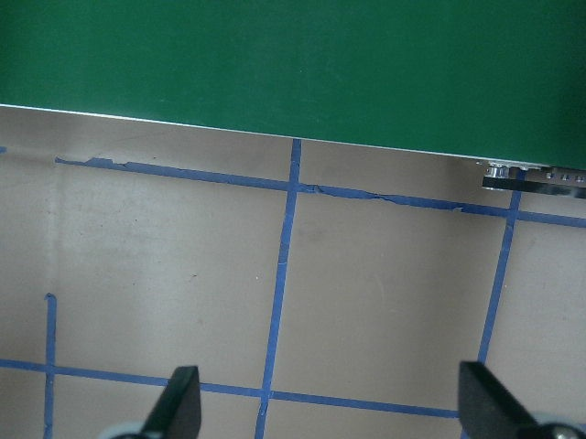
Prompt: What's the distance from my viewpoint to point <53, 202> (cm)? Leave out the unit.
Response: 45.4

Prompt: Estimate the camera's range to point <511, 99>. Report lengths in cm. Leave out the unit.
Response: 36.8

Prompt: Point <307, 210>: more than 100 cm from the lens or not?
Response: nope

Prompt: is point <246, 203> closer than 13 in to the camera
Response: nope

